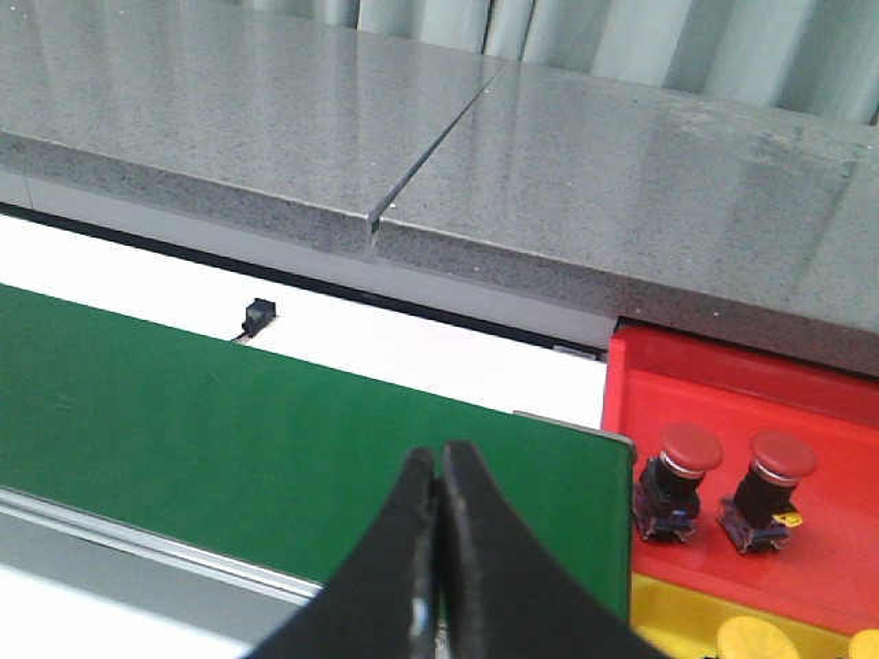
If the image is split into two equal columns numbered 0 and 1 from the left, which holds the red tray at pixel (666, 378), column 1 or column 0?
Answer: column 1
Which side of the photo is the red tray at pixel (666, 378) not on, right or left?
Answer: left
